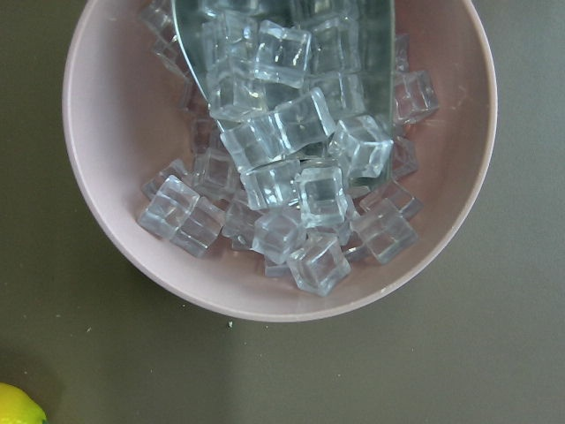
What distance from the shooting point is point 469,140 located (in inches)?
8.16

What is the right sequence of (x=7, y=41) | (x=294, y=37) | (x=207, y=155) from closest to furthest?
(x=294, y=37), (x=207, y=155), (x=7, y=41)

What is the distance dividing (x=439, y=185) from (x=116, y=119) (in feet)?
0.582

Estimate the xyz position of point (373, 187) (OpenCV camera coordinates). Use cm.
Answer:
(4.8, -1.2, 21.7)

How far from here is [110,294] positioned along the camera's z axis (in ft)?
0.944

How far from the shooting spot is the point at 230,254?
0.816 feet

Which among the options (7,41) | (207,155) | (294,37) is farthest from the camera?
(7,41)

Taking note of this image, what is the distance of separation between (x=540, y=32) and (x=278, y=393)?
1.043 feet

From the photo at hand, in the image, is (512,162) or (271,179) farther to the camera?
(512,162)

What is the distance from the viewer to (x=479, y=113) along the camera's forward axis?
200 mm

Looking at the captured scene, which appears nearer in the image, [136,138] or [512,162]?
[136,138]

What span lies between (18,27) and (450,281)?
35.3cm

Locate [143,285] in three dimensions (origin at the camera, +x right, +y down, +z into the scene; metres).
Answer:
(-0.099, 0.053, 0.288)

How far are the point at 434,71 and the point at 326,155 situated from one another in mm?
82

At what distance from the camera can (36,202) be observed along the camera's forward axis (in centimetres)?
28.6

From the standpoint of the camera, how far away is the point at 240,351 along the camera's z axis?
0.951 feet

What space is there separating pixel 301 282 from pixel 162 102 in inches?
5.53

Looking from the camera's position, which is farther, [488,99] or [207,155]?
[207,155]

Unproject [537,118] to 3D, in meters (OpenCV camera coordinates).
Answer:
(0.181, -0.065, 0.290)

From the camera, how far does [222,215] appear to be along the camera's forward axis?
236mm

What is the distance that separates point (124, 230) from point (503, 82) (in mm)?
270

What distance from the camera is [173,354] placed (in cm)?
28.9

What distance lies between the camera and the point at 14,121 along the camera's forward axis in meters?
0.285
